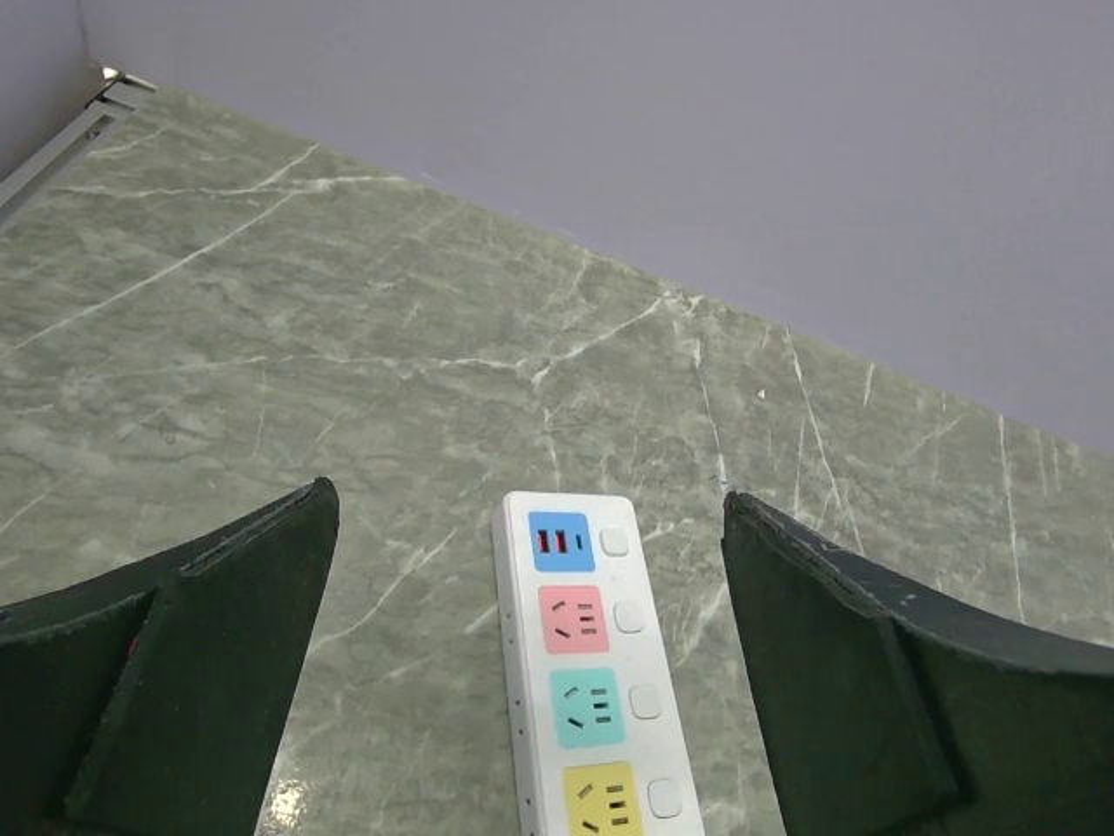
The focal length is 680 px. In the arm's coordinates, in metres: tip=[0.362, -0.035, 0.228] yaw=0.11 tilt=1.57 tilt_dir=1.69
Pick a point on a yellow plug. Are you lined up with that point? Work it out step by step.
Yellow plug: at (601, 793)
Where the gripper would land if lowered straight down: (368, 743)
Offset right in the picture ≈ 0.100 m
Offset up in the picture ≈ -0.017 m
Picture right, in the arm's axes = (cos(yaw), sin(yaw)) = (cos(0.11), sin(0.11)) = (0.994, 0.110)
Picture up, in the arm's axes = (-sin(yaw), cos(yaw)) = (-0.110, 0.994)
Move = offset right × picture right + offset up × picture up = 0.100 × (0.994, 0.110) + (-0.017) × (-0.110, 0.994) = (0.101, -0.006) m
New position = tip + move = (0.362, -0.035) + (0.101, -0.006) = (0.463, -0.041) m
Length of the move = √(0.101² + (-0.006)²) = 0.101 m
Lined up (within 0.02 m)? 0.101 ≥ 0.02, so no
